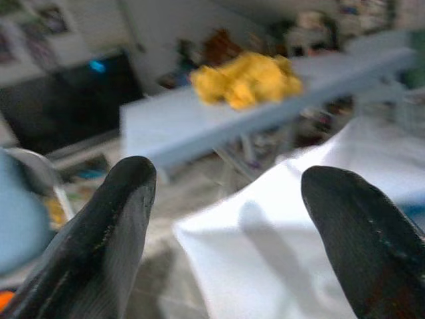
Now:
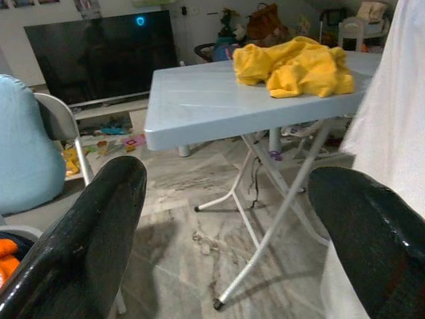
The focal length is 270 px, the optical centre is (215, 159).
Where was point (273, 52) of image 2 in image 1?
[226, 70]
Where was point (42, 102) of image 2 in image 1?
[16, 157]
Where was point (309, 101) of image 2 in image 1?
[265, 106]
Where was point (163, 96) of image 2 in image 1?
[135, 127]
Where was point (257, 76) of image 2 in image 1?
[216, 93]
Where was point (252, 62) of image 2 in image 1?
[209, 82]
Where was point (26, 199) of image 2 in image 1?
[14, 257]
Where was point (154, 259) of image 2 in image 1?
[156, 290]
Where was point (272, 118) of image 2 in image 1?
[236, 127]
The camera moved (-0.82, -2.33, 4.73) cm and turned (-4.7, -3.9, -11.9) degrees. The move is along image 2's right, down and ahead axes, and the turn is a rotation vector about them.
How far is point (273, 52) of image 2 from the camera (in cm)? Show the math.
In image 1: (226, 70)
Lens distortion: small
Without the rotation = (226, 70) rotated by (4.7, 3.9, 11.9) degrees = (266, 50)
Shift in x = 266 - 273 = -7 px, too small to triangulate
Estimated depth: about 67.6 cm
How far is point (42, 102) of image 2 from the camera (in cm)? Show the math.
In image 1: (16, 157)
Lens distortion: small
Without the rotation = (16, 157) rotated by (4.7, 3.9, 11.9) degrees = (48, 98)
Shift in x = 48 - 42 = 6 px, too small to triangulate
Estimated depth: about 93.8 cm
